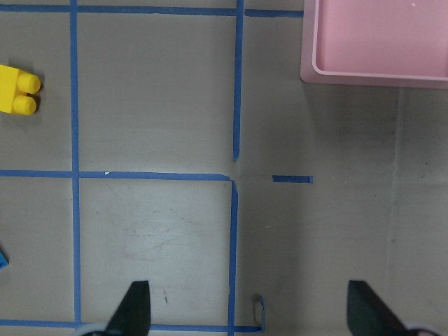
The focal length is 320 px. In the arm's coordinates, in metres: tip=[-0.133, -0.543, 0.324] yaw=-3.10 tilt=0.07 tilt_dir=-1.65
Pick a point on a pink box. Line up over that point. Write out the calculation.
Pink box: pixel (360, 42)
Spot straight below the gripper: (234, 197)
Error right in the picture: about 0.184 m
Error up in the picture: about 0.225 m
Picture right, in the arm's axes = (cos(yaw), sin(yaw)) = (cos(-3.10), sin(-3.10)) = (-0.999, -0.042)
Picture up, in the arm's axes = (-sin(yaw), cos(yaw)) = (0.042, -0.999)
Move = error right * picture right + error up * picture up = 0.184 * (-0.999, -0.042) + 0.225 * (0.042, -0.999) = (-0.174, -0.233) m
Target = tip + move = (-0.133, -0.543) + (-0.174, -0.233) = (-0.307, -0.776) m
Distance to move = sqrt((-0.174)^2 + (-0.233)^2) = 0.291 m
Lined up to begin with (within 0.02 m)? 0.291 >= 0.02, so no
